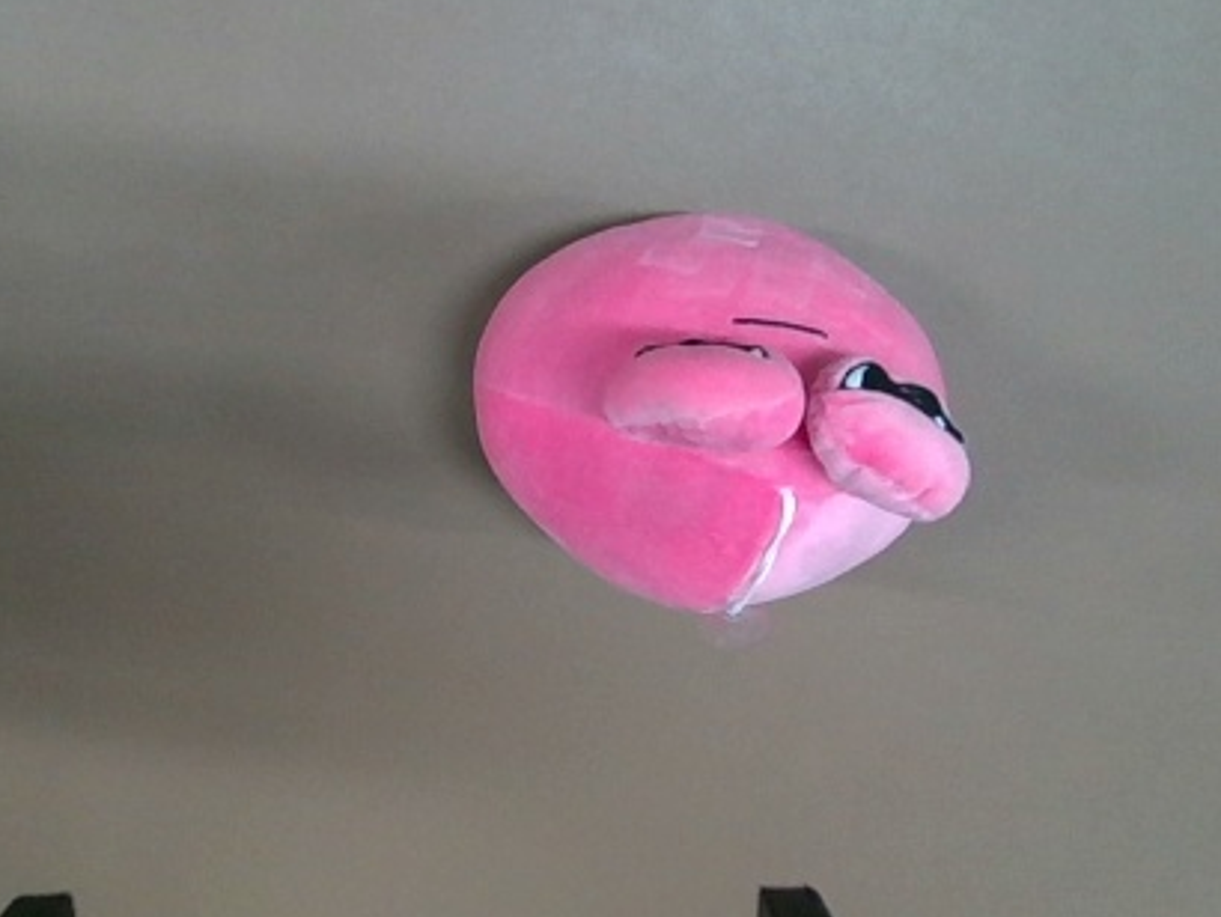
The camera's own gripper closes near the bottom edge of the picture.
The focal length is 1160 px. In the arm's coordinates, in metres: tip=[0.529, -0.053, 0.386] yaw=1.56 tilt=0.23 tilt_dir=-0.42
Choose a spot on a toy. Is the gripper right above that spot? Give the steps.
Toy: pixel (710, 406)
Spot straight below the gripper: (529, 404)
Offset right in the image ≈ 0.058 m
Offset up in the image ≈ 0.024 m
Image right, in the arm's axes = (cos(yaw), sin(yaw)) = (cos(1.56), sin(1.56)) = (0.011, 1.000)
Image up, in the arm's axes = (-sin(yaw), cos(yaw)) = (-1.000, 0.011)
Move = offset right * image right + offset up * image up = 0.058 * (0.011, 1.000) + 0.024 * (-1.000, 0.011) = (-0.023, 0.058) m
Goal = tip + move = (0.529, -0.053) + (-0.023, 0.058) = (0.506, 0.005) m
Distance to move = sqrt((-0.023)^2 + 0.058^2) = 0.062 m
Lined up (within 0.02 m)? 0.062 >= 0.02, so no
